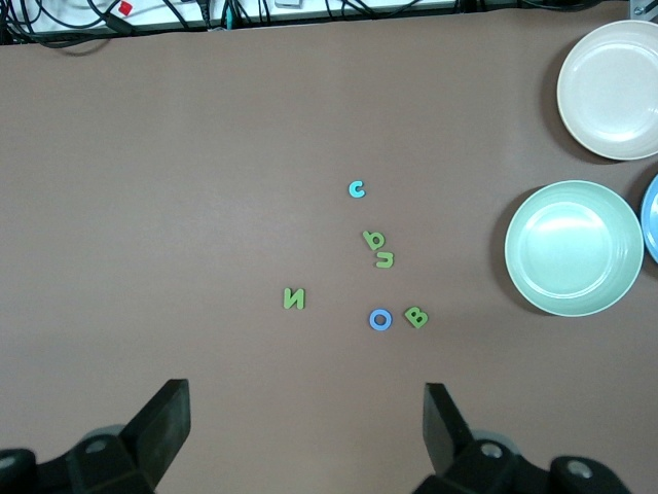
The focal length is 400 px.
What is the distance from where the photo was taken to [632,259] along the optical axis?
1.891 ft

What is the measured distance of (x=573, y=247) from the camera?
23.46 inches

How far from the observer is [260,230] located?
0.62m

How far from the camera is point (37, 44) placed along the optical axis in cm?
62.7

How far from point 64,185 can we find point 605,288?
85.0 centimetres

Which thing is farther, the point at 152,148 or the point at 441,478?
the point at 152,148

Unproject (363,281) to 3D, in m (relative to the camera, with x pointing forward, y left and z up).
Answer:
(0.614, -0.048, -0.046)

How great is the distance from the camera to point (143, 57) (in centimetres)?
62.1

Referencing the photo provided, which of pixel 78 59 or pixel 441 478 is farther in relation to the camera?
pixel 78 59

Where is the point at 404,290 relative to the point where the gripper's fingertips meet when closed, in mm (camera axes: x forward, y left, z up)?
(448, -121, 2)

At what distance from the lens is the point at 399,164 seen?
1.997 feet

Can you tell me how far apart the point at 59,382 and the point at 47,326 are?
0.09 m

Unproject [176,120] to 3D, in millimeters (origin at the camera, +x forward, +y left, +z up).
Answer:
(621, 244, 204)

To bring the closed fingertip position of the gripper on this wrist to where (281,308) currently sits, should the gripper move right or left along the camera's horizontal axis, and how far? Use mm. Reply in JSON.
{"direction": "left", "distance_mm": 69}

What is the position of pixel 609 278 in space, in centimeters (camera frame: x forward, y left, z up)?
(59.0, -41.4, -4.0)

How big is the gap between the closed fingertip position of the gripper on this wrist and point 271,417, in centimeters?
50.8

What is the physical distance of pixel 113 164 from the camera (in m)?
0.63

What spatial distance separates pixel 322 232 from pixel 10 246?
503 millimetres

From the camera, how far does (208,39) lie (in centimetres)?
61.7

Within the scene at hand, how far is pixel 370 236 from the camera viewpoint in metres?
0.61

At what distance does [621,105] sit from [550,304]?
315 mm

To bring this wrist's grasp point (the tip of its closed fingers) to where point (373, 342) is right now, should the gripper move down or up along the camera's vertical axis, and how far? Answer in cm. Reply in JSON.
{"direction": "down", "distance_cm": 7.8}

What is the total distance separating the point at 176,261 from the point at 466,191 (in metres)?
0.46

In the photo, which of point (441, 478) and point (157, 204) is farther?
point (157, 204)

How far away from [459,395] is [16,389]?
0.71 m
